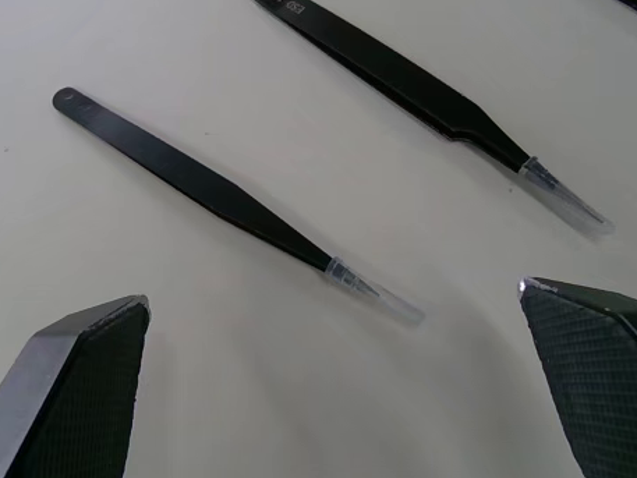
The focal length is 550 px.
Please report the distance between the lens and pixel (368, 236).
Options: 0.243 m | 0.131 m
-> 0.131 m
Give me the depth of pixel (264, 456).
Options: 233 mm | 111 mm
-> 111 mm
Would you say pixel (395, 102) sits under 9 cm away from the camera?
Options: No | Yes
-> No
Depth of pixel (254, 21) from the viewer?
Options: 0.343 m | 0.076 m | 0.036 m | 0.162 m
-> 0.162 m
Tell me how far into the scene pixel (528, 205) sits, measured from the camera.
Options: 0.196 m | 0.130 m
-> 0.130 m
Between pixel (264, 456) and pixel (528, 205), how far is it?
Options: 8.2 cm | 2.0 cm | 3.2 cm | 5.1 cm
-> 8.2 cm
